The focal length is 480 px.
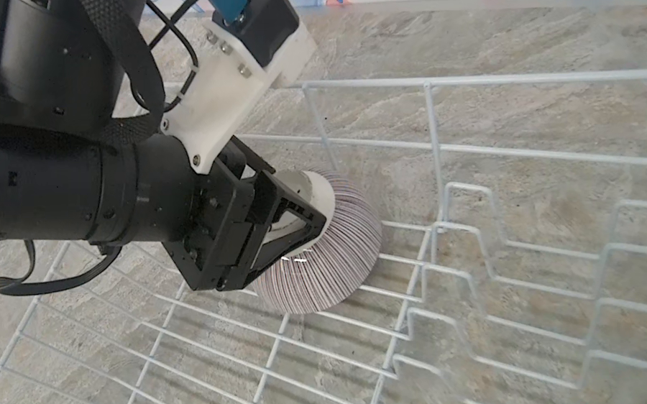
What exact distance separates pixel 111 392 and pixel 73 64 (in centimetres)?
33.2

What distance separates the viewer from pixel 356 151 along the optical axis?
1.484ft

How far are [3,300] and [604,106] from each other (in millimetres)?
621

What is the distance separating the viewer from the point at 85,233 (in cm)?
21.5

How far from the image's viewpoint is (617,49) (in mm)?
415

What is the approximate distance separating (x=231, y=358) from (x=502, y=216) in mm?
223

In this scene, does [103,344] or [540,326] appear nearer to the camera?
[540,326]

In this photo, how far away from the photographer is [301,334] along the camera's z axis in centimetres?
37.6

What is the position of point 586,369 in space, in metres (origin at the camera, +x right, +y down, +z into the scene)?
(0.144, 0.090, 0.298)

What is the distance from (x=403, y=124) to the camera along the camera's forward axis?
44.8 centimetres

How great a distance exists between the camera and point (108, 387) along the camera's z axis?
0.410 meters

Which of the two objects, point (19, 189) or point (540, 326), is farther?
point (540, 326)

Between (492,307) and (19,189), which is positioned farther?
(492,307)

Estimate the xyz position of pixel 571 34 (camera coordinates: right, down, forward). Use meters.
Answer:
(0.191, -0.123, 0.437)

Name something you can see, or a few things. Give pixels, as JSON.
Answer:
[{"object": "white wire dish rack", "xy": [428, 327]}]

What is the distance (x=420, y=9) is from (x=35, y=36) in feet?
1.395

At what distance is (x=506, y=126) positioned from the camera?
1.354 feet

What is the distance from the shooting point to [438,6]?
51.6 cm
